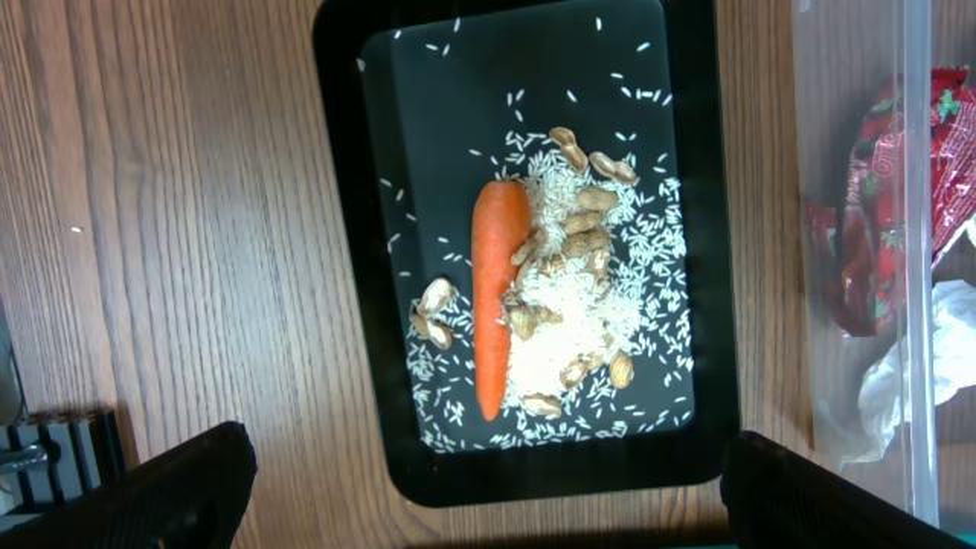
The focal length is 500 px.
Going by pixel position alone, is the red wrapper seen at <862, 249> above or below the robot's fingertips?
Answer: The red wrapper seen at <862, 249> appears above the robot's fingertips in the frame.
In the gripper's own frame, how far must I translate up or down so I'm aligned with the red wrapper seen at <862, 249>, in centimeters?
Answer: The up/down move of the end effector in its own frame that lines it up with the red wrapper seen at <862, 249> is 2.1 centimeters down.
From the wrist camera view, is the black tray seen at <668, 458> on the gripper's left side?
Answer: nope
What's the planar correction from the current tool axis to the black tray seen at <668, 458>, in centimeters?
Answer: The in-plane displacement from the gripper axis to the black tray seen at <668, 458> amounts to 10.5 centimeters right and 15.2 centimeters down.
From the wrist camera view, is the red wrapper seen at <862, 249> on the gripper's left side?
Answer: nope
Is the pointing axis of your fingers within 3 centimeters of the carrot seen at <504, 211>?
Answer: yep
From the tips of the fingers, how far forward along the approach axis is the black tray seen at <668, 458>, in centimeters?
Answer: The black tray seen at <668, 458> lies ahead of the gripper tips, along the gripper axis, by 14.3 centimeters.
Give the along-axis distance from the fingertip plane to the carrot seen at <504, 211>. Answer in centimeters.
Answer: The along-axis distance from the fingertips to the carrot seen at <504, 211> works out to 17.2 centimeters.
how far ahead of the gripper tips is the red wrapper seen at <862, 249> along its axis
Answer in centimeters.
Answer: Measured along the approach axis, the fingertips are short of the red wrapper seen at <862, 249> by 14.9 centimeters.
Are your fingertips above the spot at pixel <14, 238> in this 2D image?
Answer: Nope.
